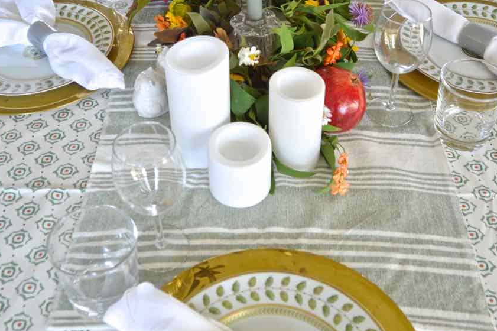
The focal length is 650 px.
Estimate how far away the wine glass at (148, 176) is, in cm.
70.9
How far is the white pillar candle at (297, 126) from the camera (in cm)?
74.8
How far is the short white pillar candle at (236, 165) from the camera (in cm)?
72.6
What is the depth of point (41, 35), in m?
0.96
